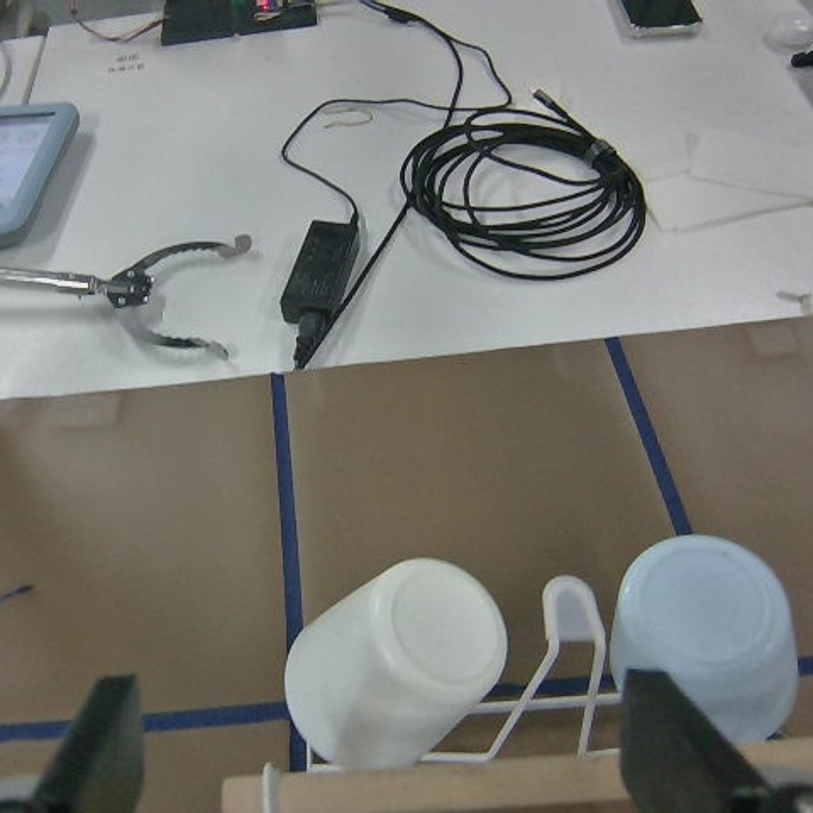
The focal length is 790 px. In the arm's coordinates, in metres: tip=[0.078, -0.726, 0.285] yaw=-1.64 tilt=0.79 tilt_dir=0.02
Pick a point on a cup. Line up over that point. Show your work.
Cup: at (388, 669)
Spot straight below the gripper: (394, 806)
Gap right in the image: about 0.001 m
Gap up in the image: about 0.048 m
Image right, in the arm's axes = (cos(yaw), sin(yaw)) = (cos(-1.64), sin(-1.64)) = (-0.069, -0.998)
Image up, in the arm's axes = (-sin(yaw), cos(yaw)) = (0.998, -0.069)
Move = gap right * image right + gap up * image up = 0.001 * (-0.069, -0.998) + 0.048 * (0.998, -0.069) = (0.048, -0.004) m
Target = tip + move = (0.078, -0.726) + (0.048, -0.004) = (0.126, -0.730) m
Length of the move = sqrt(0.048^2 + (-0.004)^2) = 0.048 m
Lined up already (within 0.02 m)? 0.048 >= 0.02, so no
